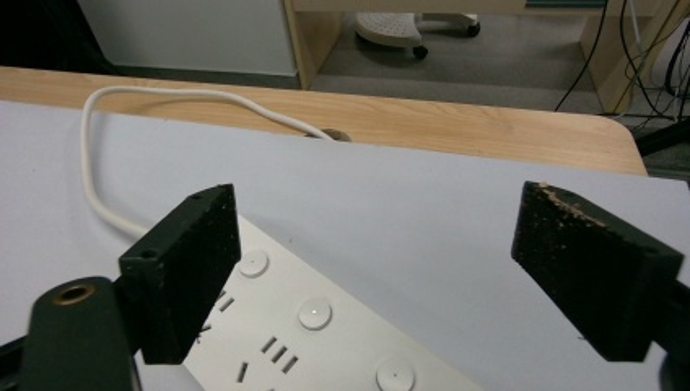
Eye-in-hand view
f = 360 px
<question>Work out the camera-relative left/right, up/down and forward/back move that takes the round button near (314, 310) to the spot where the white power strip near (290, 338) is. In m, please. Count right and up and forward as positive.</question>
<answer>[-0.010, -0.010, -0.006]</answer>
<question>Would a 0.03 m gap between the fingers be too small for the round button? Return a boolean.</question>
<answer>false</answer>
